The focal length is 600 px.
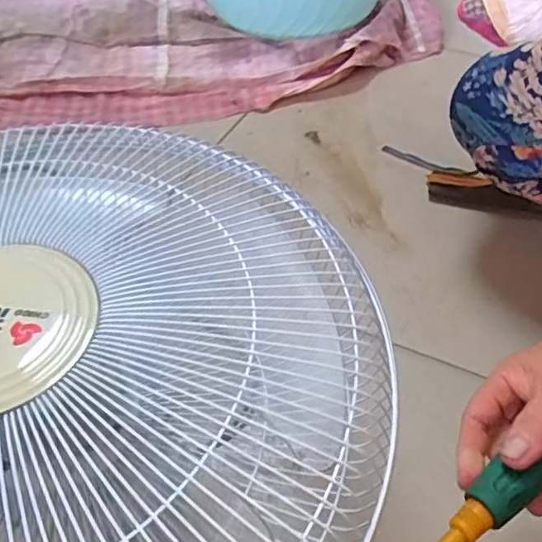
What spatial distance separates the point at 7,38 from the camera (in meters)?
1.012

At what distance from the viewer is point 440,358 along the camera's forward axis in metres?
0.578

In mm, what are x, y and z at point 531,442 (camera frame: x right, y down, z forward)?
(139, 92, 304)

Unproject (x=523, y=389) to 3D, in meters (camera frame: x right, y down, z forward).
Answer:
(0.150, 0.070, 0.339)

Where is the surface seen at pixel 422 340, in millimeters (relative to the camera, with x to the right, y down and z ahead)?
(155, 71, 592)

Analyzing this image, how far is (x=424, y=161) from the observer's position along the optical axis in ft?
2.558

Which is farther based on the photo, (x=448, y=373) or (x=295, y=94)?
(x=295, y=94)

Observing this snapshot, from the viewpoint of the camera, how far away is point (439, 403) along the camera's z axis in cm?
54.5

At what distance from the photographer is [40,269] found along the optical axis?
0.338 meters

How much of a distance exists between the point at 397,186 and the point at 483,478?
0.487 meters

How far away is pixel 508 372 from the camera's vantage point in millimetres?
345

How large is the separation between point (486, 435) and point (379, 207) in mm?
417

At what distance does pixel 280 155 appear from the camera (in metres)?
0.796

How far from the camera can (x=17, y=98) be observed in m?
0.914

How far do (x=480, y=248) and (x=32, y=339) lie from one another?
1.683ft

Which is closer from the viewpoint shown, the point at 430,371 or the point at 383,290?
the point at 430,371

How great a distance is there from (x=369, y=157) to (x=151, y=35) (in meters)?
0.450

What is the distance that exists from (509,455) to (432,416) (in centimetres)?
23.7

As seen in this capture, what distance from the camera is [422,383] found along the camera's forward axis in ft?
1.830

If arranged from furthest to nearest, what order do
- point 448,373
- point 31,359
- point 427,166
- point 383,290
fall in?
point 427,166, point 383,290, point 448,373, point 31,359

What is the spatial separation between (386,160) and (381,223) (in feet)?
0.411

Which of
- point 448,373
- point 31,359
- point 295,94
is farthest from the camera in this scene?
point 295,94
